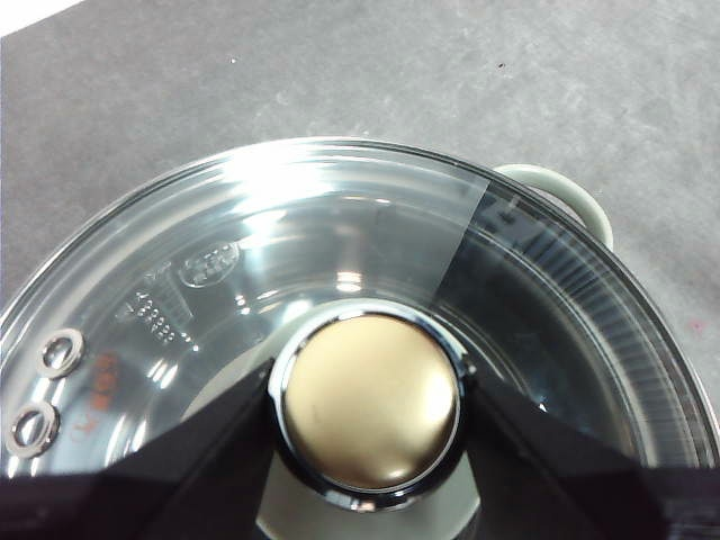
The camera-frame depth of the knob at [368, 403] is 4.1 inches.
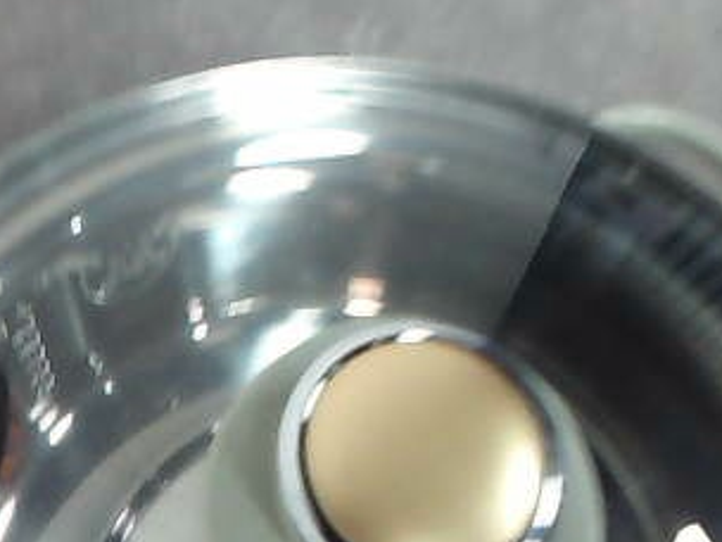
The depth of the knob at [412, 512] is 6.9 inches.
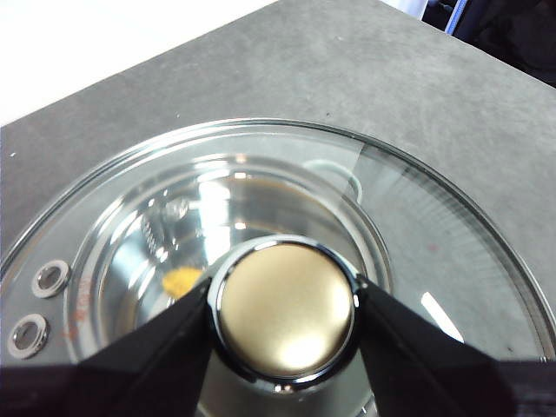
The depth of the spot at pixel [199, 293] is 4.5 inches.
